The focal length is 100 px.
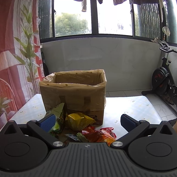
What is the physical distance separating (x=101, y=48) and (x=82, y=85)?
1.36 metres

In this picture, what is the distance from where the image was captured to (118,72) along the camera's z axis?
1.75 metres

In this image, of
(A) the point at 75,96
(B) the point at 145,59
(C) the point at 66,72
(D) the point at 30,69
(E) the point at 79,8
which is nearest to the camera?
(A) the point at 75,96

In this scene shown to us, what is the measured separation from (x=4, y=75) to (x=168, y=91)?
2.00 m

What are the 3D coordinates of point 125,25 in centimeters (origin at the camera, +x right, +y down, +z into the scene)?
(68.7, -115.6, 152.1)

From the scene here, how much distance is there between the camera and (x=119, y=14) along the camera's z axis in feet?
4.70

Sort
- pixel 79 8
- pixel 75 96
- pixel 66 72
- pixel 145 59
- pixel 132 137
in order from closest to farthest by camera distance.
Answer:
pixel 132 137 → pixel 75 96 → pixel 66 72 → pixel 79 8 → pixel 145 59

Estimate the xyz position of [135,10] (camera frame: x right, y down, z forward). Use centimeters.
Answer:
(93.0, -152.4, 139.3)

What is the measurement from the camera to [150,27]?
1.54 metres

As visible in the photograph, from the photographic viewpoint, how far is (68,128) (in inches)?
17.24

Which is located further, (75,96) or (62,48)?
(62,48)

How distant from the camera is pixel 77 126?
38.7 centimetres

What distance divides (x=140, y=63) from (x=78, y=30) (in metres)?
1.26

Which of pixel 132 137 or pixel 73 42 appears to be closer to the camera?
pixel 132 137

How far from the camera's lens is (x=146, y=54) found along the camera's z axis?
1.60m

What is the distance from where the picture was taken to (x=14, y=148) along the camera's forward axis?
0.133ft

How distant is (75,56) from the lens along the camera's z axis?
5.303 feet

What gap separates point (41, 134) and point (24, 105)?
2.528ft

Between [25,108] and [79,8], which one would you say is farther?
[79,8]

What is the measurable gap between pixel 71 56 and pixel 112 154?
1693 mm

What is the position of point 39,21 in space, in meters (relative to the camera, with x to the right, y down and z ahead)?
(-0.852, -1.173, 1.330)

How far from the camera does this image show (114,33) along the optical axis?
159.4cm

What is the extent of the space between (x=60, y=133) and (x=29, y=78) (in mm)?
620
